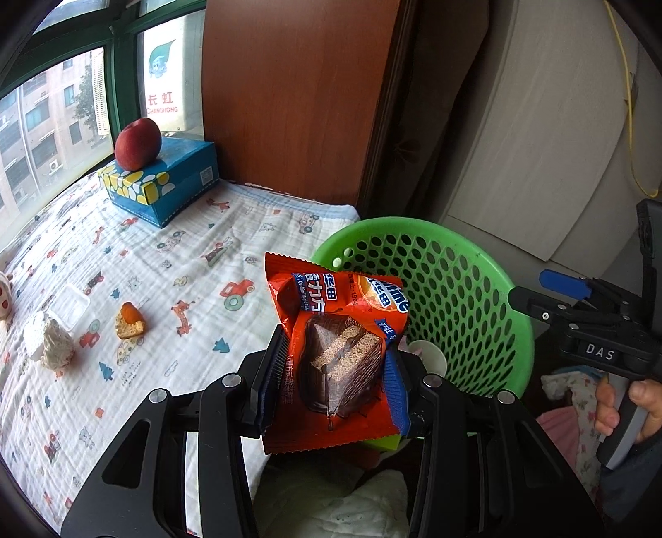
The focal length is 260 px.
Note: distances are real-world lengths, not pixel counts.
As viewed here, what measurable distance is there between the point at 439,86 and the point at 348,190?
388 mm

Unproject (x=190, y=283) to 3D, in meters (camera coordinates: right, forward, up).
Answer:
(-0.176, 0.278, -0.020)

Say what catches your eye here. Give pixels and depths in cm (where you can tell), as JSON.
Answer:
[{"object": "patterned blanket", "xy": [166, 269], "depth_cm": 28.8}, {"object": "wooden panel", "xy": [298, 95], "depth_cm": 29.6}, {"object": "green perforated trash basket", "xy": [488, 315], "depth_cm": 29.8}, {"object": "peach", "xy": [137, 143], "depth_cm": 27.1}, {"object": "clear plastic cup", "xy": [68, 308]}, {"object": "red cake wrapper", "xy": [335, 352], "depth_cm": 10.0}]

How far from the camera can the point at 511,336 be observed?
24.6cm

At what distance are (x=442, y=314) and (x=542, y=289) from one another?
0.555 m

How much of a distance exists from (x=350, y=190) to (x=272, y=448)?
0.363 meters

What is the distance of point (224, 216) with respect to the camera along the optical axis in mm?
363

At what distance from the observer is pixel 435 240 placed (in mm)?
332

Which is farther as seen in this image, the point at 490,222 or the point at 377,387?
the point at 490,222

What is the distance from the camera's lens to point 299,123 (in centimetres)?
32.8

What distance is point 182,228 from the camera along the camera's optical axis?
1.126 feet

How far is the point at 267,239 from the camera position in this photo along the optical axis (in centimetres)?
33.3

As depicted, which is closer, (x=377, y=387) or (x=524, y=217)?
(x=377, y=387)

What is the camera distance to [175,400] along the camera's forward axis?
0.216ft

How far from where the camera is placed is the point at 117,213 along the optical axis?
35.3 cm

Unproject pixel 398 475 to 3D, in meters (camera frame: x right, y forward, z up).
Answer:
(0.132, 0.378, -0.424)

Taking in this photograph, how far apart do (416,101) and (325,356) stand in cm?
62.5

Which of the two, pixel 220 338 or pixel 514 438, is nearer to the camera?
pixel 514 438
